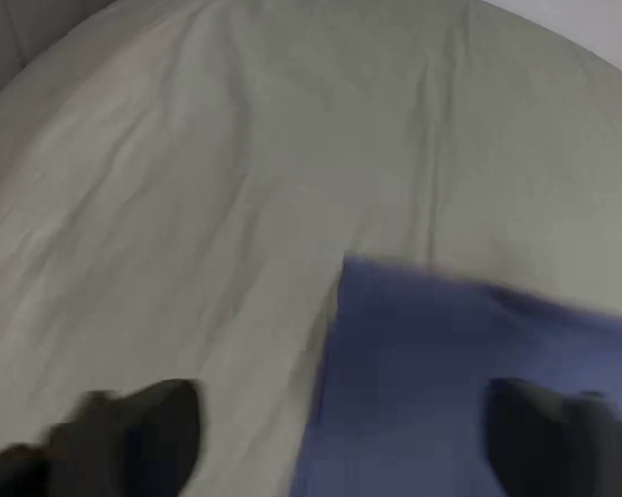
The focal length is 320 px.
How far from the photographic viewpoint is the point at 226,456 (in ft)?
0.406

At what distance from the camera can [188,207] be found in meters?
0.187

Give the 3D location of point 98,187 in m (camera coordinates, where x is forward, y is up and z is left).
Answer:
(0.192, 0.040, 0.146)

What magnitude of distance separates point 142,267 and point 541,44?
708 millimetres

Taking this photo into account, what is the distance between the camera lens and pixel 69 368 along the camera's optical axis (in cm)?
13.5

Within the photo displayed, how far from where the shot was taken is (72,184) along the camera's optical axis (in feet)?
0.633

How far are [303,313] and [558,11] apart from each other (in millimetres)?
892

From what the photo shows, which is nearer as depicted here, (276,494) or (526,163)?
(276,494)

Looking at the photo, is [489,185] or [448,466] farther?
[489,185]

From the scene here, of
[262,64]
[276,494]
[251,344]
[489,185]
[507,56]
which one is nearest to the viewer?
[276,494]

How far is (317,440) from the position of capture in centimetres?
12.9

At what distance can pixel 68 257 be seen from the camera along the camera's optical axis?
166mm

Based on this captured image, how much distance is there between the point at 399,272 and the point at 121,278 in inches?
6.06

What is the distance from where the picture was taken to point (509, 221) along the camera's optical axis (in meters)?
0.197

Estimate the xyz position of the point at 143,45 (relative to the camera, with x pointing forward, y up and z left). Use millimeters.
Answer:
(295, 227, 197)

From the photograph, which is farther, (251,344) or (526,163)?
(526,163)

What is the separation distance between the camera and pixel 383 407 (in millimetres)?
138

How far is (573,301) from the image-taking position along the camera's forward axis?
0.169 m

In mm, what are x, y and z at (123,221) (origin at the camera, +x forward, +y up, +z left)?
(180, 16, 116)

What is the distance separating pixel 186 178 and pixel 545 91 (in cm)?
43.0

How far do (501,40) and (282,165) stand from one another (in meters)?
0.460

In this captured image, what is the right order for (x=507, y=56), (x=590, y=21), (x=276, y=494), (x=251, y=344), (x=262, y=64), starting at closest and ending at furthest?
1. (x=276, y=494)
2. (x=251, y=344)
3. (x=262, y=64)
4. (x=507, y=56)
5. (x=590, y=21)

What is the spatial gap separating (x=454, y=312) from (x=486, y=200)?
0.305 feet
